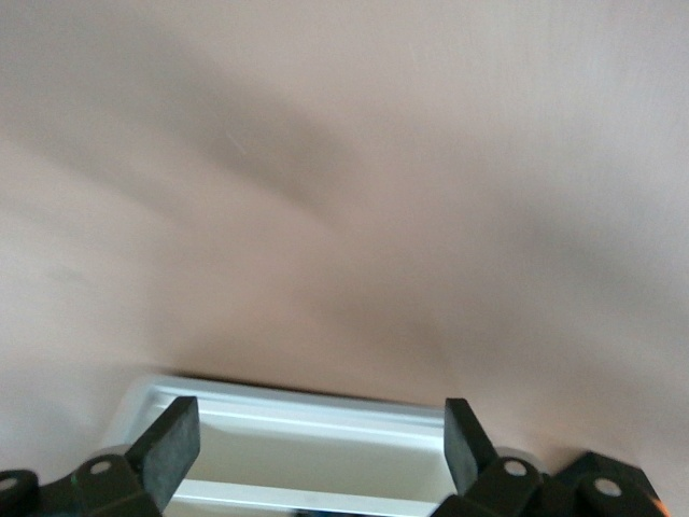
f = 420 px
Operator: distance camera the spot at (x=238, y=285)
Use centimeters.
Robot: 30.0
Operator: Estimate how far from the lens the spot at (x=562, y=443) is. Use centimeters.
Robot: 39.7
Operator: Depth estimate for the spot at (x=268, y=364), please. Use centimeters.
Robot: 34.7
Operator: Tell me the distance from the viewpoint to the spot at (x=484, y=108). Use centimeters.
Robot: 22.4
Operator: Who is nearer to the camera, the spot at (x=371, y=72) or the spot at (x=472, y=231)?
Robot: spot at (x=371, y=72)
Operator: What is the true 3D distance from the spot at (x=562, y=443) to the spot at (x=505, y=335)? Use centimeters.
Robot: 16.5
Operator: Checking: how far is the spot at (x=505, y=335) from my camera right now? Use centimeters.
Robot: 31.8
